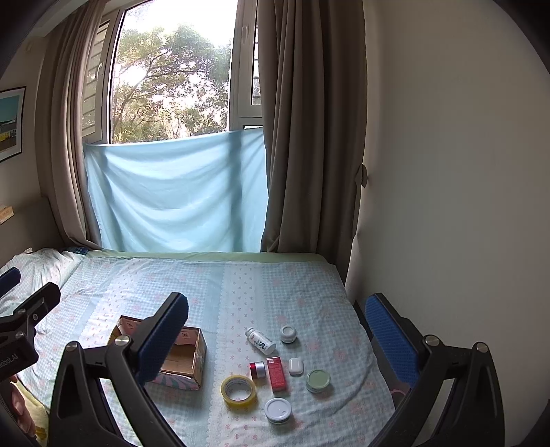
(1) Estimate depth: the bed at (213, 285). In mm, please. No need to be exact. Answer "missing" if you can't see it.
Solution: 873 mm
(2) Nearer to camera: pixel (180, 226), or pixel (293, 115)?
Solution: pixel (293, 115)
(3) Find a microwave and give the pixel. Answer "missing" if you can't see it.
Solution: missing
